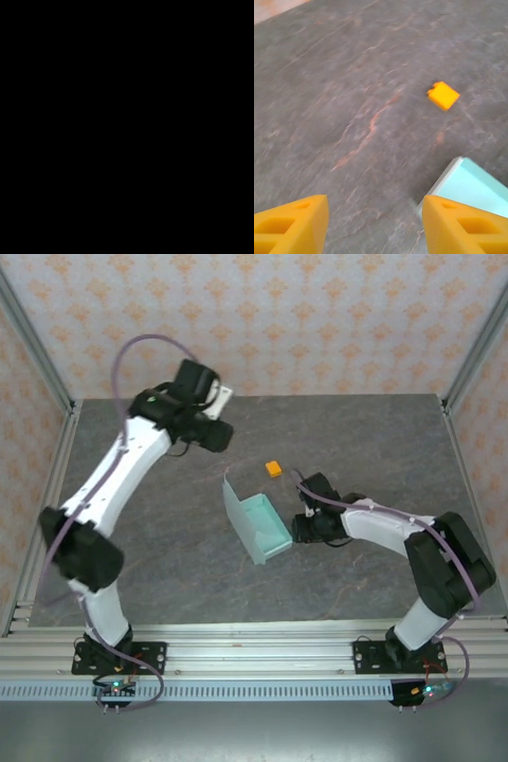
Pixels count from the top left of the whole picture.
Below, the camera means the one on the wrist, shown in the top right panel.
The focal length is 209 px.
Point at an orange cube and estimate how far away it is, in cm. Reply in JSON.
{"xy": [443, 95], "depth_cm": 34.0}
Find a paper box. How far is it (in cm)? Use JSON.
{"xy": [481, 193], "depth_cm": 32.2}
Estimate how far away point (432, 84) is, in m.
0.360
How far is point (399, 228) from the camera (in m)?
0.320
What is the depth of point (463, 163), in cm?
31.9
